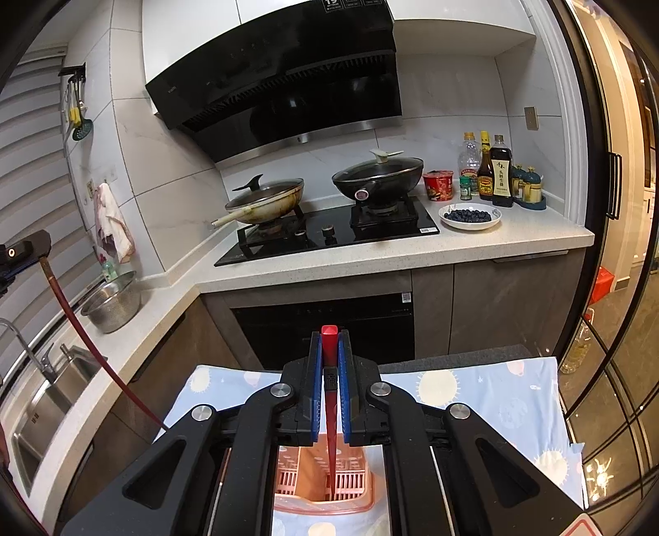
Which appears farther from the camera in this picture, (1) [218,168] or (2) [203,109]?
(1) [218,168]

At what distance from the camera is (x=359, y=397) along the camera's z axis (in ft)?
0.260

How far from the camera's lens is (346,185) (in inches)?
30.51

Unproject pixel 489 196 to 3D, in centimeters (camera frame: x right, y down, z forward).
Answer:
(62.0, -31.4, 82.3)

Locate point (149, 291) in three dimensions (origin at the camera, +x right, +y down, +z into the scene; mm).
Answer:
(-718, 55, 827)

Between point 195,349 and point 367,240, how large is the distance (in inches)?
25.75

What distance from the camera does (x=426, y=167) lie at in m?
1.013

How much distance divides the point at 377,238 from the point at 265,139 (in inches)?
27.23

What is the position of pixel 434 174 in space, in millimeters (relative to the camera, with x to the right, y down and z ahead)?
(421, -417, 919)

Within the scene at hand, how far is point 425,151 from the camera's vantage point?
0.980 m

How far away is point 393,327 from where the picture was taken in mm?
763

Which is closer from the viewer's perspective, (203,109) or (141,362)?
(141,362)

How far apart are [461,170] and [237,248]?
0.985 metres

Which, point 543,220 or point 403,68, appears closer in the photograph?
point 543,220

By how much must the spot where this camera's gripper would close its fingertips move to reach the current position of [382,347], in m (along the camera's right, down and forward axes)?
(0.170, 0.197, 0.687)

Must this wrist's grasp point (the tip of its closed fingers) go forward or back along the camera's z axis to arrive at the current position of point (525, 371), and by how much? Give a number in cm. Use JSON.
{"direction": "forward", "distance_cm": 17.3}

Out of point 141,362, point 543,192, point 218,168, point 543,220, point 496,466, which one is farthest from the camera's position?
point 218,168

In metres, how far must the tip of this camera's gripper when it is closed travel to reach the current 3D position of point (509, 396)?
0.342

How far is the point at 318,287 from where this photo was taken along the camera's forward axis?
0.719 meters

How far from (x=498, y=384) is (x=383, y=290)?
1.396 ft

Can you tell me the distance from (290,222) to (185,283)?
1.557 feet

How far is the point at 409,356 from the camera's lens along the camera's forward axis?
821mm

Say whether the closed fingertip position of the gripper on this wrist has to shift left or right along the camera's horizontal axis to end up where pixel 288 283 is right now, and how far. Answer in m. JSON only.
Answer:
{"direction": "left", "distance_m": 0.121}

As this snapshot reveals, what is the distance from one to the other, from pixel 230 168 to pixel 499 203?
4.027 feet

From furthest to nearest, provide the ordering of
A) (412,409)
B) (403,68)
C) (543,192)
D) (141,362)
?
(403,68), (543,192), (141,362), (412,409)

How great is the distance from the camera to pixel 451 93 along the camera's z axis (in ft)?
2.670

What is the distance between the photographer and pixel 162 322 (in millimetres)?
612
